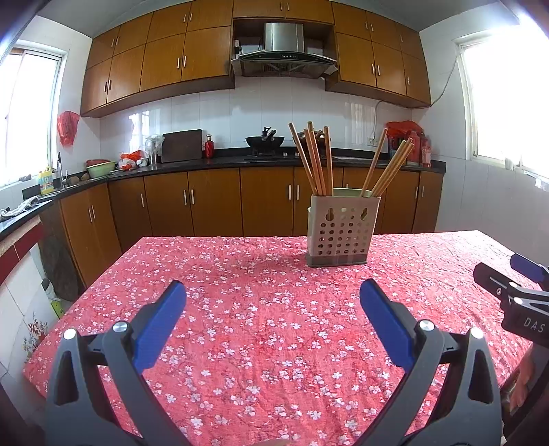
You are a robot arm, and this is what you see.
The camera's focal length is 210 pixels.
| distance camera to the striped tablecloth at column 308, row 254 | No striped tablecloth in view |
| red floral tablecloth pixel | column 261, row 316 |
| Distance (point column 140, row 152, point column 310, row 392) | 89.6 inches |
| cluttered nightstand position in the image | Cluttered nightstand not found |
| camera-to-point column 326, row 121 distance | 72.8 inches |
